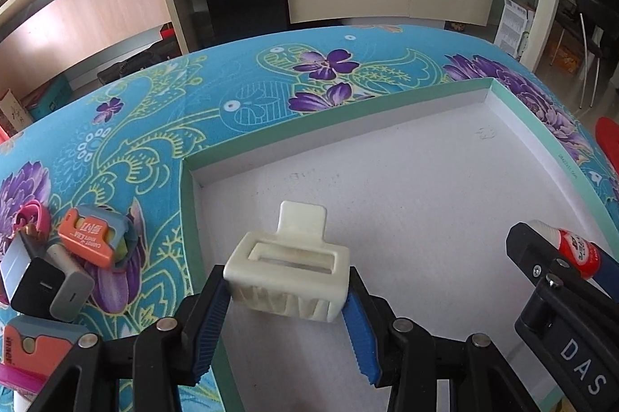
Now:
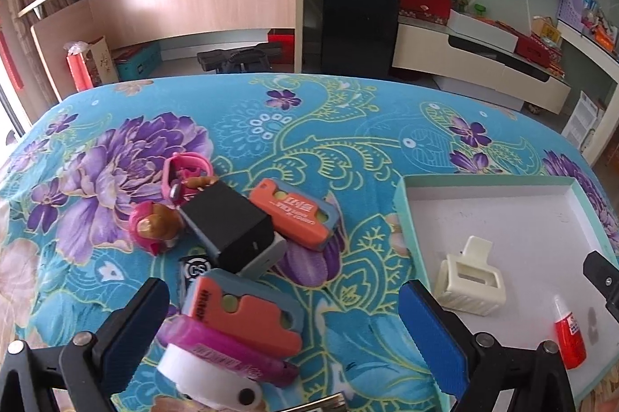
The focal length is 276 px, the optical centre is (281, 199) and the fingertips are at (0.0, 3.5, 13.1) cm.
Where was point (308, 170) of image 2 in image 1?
[117, 182]
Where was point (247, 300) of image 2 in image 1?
[40, 340]
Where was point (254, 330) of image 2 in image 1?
[49, 366]
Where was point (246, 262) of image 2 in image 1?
[49, 302]
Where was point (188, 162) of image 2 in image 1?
[28, 211]
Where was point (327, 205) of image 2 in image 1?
[118, 219]
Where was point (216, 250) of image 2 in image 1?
[10, 300]
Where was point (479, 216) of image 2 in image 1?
[327, 170]
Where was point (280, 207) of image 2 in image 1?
[77, 237]
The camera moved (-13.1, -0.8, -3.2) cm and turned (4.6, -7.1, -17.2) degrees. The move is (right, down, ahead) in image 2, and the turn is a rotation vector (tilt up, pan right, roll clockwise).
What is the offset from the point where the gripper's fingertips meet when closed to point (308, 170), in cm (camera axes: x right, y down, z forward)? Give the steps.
Match in image 1: (117, 182)
Lens distortion: too large to triangulate
Estimated depth ≈ 25.6 cm
Right of the camera = (x - centre x) × depth / focal length = (308 - 281) × 25.6 / 276 = 2.5 cm
Down from the camera = (y - centre y) × depth / focal length = (170 - 199) × 25.6 / 276 = -2.7 cm
From the fingertips = (right, down, depth) - fingertips = (2.5, -2.7, 25.6) - (0.0, 3.5, 13.1) = (2.5, -6.2, 12.5) cm
Between the fingers? no
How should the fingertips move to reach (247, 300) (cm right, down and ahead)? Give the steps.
Match in image 1: (40, 340)
Lens distortion: too large to triangulate
Estimated depth ≈ 14.4 cm
Right of the camera ≈ -1.9 cm
Down from the camera ≈ 5.5 cm
From the fingertips = (right, down, depth) - fingertips = (-1.9, 5.5, 14.4) - (0.0, 3.5, 13.1) = (-1.9, 2.0, 1.3) cm
Between the fingers? no
